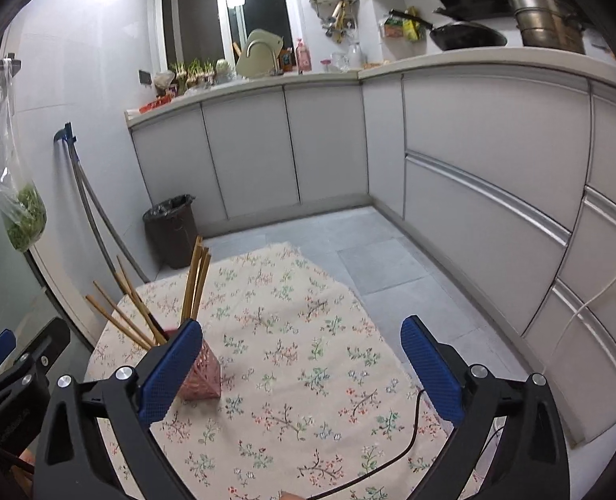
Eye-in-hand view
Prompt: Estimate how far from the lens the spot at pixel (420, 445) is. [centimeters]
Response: 21.3 cm

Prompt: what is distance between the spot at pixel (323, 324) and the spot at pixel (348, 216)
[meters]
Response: 1.007 m

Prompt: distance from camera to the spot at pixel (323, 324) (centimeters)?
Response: 42.2 cm

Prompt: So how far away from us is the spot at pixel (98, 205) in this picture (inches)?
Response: 22.4 in

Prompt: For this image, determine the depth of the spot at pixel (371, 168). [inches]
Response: 49.7 in

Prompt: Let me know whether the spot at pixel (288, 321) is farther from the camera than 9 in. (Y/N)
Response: Y

